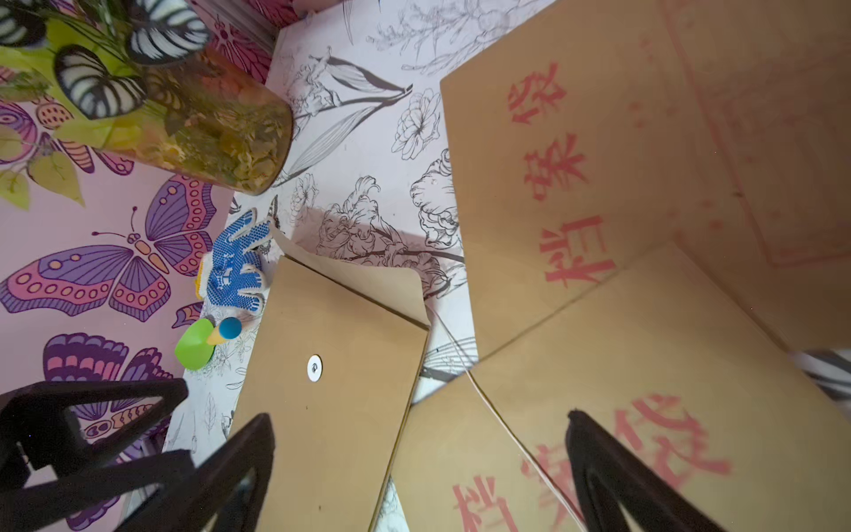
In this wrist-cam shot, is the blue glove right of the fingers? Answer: no
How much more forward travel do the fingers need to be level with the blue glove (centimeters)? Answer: about 31.1cm
